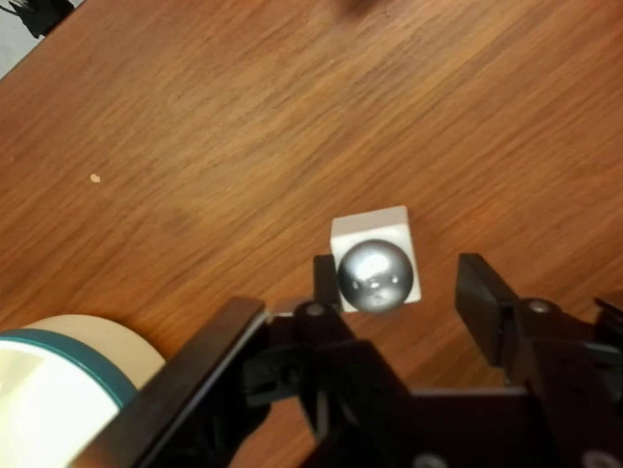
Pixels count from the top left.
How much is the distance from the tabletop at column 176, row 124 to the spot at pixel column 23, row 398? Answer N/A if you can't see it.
0.181 m
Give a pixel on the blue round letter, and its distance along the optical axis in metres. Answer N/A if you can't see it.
N/A
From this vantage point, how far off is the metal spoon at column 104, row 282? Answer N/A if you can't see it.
N/A
